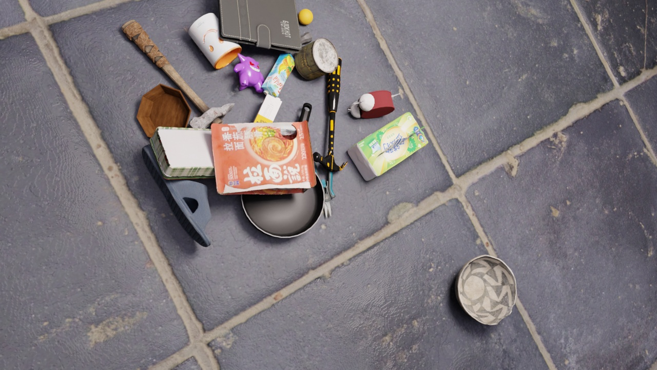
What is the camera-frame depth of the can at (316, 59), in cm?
121.6
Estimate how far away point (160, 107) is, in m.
1.062
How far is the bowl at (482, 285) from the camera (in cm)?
126.6
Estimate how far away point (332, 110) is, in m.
1.212
